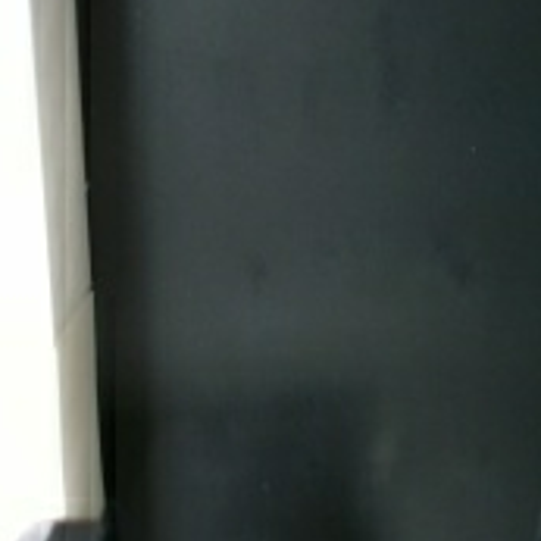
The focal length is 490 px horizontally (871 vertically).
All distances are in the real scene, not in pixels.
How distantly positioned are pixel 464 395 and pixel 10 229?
139 mm

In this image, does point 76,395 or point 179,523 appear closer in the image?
point 76,395

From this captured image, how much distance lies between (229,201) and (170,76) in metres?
0.027

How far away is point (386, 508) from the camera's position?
17.0 centimetres

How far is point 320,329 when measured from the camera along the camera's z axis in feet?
0.524

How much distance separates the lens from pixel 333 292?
0.518ft

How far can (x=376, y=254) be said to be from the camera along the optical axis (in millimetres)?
156

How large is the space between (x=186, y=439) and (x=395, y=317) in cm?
7.3

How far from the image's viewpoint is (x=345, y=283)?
0.517ft

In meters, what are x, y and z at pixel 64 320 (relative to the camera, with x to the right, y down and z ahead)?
(-0.056, 0.008, 0.138)

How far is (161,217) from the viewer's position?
153 mm

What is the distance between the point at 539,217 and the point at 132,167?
0.128 m

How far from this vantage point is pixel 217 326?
159 mm

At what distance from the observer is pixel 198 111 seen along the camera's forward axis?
5.86 inches

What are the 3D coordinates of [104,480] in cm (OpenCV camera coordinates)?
(-5.4, 3.9, 16.5)

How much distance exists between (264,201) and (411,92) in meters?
0.049

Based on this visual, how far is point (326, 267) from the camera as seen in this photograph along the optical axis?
0.157m

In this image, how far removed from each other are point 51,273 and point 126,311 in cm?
3.0

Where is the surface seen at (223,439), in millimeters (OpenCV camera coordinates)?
(-16, 32, 165)
